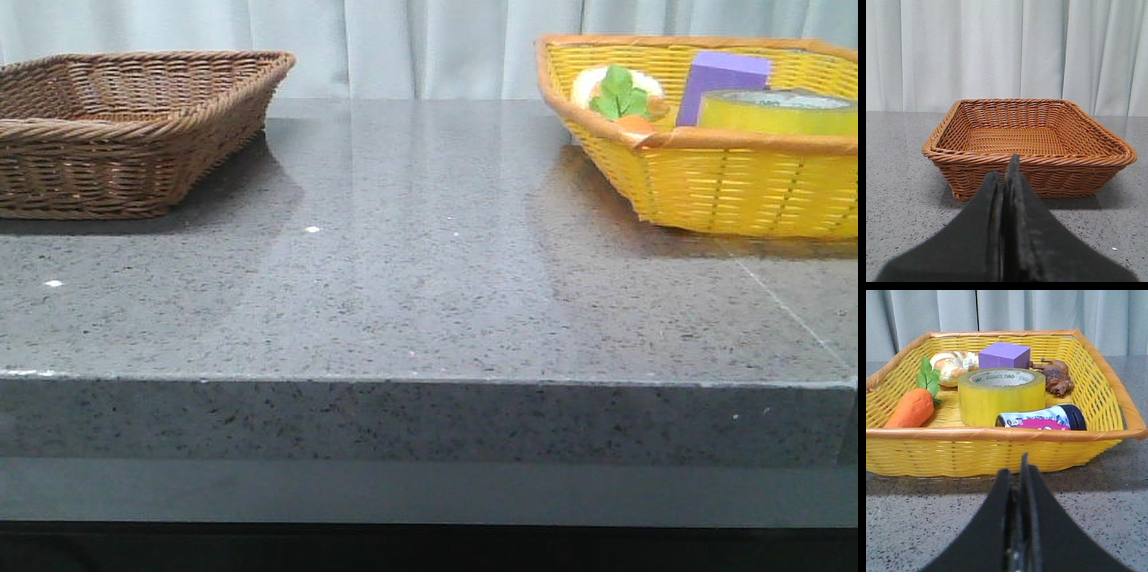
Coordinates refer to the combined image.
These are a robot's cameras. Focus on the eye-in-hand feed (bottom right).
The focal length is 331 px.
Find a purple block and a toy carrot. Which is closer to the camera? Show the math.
Purple block: pixel (1004, 354), depth ≈ 48.8 cm
Toy carrot: pixel (911, 407), depth ≈ 38.6 cm
Comparison: 38.6 < 48.8
Closer to the camera: toy carrot
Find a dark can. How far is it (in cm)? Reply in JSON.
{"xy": [1041, 419], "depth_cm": 30.6}
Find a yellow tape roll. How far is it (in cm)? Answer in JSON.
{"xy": [1001, 395], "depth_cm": 37.0}
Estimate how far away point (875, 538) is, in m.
0.244
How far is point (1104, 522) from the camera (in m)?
0.251
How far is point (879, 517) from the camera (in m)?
0.267
